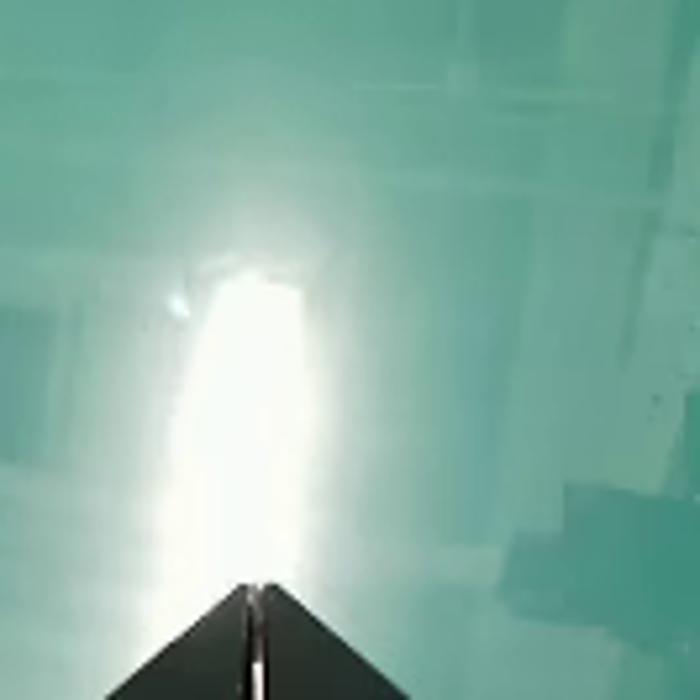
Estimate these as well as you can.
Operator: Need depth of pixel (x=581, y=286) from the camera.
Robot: about 35.0cm
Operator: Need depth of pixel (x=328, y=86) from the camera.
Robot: about 36.6cm
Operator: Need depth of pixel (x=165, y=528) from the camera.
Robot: about 37.1cm
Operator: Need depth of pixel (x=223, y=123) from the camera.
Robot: about 37.2cm
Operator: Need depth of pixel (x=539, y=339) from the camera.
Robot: about 35.2cm
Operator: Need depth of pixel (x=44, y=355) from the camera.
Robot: about 38.0cm
